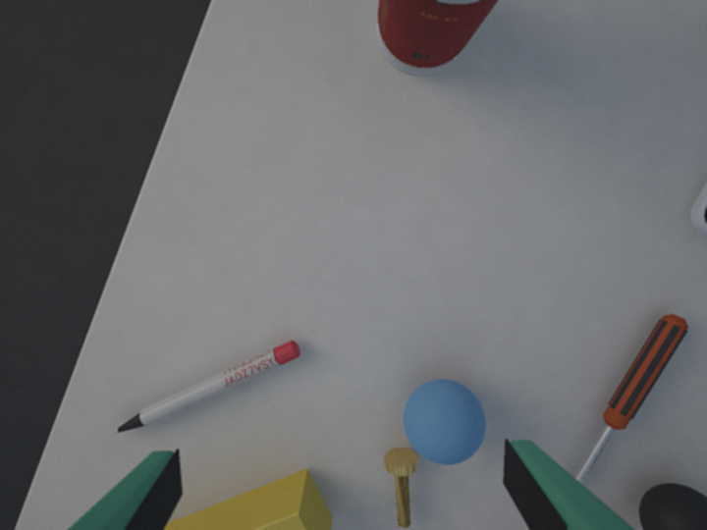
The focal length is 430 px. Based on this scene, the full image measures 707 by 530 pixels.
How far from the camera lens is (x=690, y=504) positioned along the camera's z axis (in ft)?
0.74

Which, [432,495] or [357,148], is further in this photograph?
[432,495]

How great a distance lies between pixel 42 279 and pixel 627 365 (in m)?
1.08

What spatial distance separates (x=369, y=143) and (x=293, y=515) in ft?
0.65

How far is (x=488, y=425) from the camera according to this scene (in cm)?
24.9

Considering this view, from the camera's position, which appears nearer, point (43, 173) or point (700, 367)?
point (700, 367)

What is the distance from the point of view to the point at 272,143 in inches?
8.83

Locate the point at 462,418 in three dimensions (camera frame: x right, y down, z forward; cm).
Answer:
(5.3, 7.5, 20.7)

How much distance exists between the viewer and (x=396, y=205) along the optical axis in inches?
9.00

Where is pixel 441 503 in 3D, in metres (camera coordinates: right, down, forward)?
(0.053, 0.144, 0.258)

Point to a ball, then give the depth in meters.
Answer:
(444, 421), 0.206 meters

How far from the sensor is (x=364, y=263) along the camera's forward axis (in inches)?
9.22

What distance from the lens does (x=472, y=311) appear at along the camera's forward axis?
0.24m

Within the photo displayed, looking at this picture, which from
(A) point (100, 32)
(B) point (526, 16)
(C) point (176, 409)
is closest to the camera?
(B) point (526, 16)

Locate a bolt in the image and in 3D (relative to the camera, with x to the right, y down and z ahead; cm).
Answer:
[401,468], at (2.6, 11.2, 23.3)

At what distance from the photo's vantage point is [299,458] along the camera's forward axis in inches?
10.01

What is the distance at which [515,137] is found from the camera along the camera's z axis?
0.22m

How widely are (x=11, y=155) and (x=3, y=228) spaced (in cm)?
15.5

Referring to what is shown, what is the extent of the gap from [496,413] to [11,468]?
1.23 meters

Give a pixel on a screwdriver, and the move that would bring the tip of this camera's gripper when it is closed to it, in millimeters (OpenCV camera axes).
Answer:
(637,383), offset (157, 9, 115)
